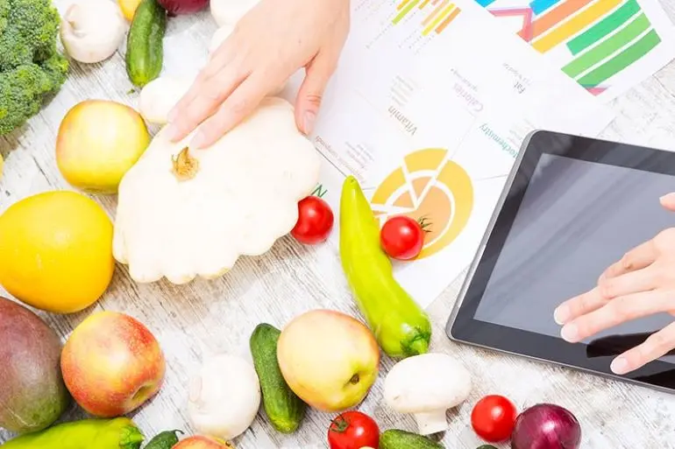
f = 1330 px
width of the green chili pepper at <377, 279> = 4 centimeters
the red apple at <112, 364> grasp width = 8 centimeters
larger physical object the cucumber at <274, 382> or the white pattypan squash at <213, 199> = the white pattypan squash
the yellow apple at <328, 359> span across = 8 centimeters
